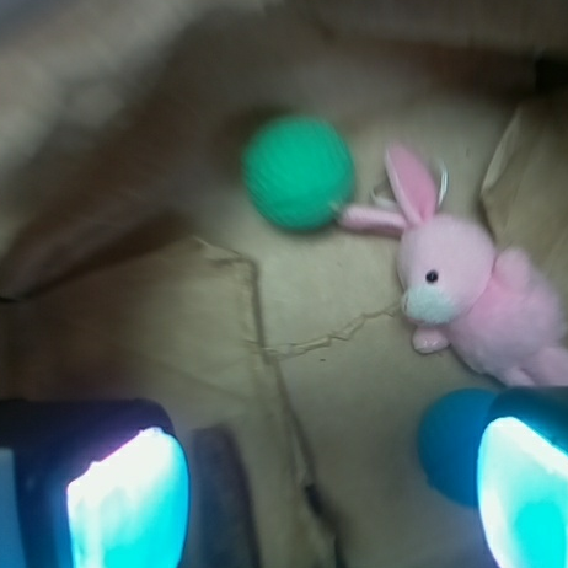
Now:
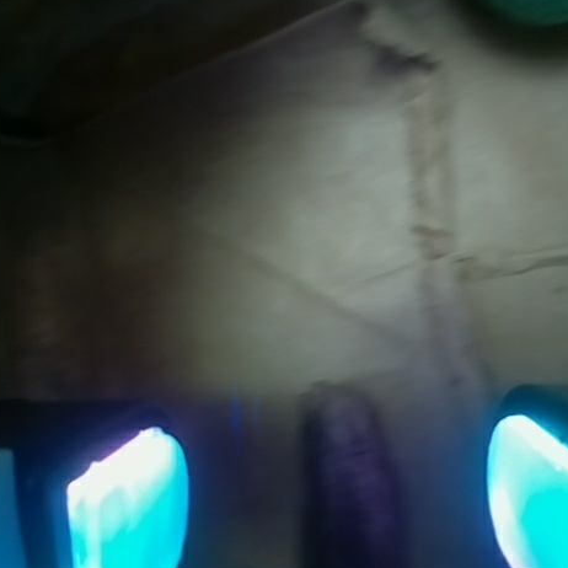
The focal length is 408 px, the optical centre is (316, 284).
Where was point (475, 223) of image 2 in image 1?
[275, 330]
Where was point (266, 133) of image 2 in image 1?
[158, 292]
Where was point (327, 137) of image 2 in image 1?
[192, 293]
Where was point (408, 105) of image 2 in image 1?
[232, 274]
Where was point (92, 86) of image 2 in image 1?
[50, 272]
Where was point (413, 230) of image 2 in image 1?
[242, 340]
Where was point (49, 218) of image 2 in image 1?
[29, 349]
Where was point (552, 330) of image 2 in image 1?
[320, 382]
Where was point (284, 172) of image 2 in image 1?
[170, 313]
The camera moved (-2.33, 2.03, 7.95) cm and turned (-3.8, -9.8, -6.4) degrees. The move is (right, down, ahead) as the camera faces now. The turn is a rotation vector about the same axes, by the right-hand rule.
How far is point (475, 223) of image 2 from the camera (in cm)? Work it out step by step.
Same point in image 1: (275, 330)
Lens distortion: small
Corrected for the turn = (275, 330) rotated by (3.8, 9.8, 6.4) degrees = (342, 302)
Disparity in x = 342 - 475 = -133 px
Pixels from centre = 342 - 316 = 26 px
Depth = (focal length · move right - pixels from centre · move ahead) / disparity = (408 · (-2.33) - 26 · 7.95) / (-133) = (-950.64 - 206.7) / (-133) = -1157.34 / (-133) = 8.7 cm
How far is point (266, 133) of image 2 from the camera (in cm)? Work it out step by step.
Same point in image 1: (158, 292)
Lens distortion: small
Corrected for the turn = (158, 292) rotated by (3.8, 9.8, 6.4) degrees = (235, 252)
Disparity in y = 252 - 133 = 119 px
Pixels from centre = 252 - 284 = -32 px
Depth = (focal length · move down - pixels from centre · move ahead) / disparity = (408 · 2.03 - (-32) · 7.95) / 119 = (828.24 - (-254.4)) / 119 = 1082.64 / 119 = 9.1 cm
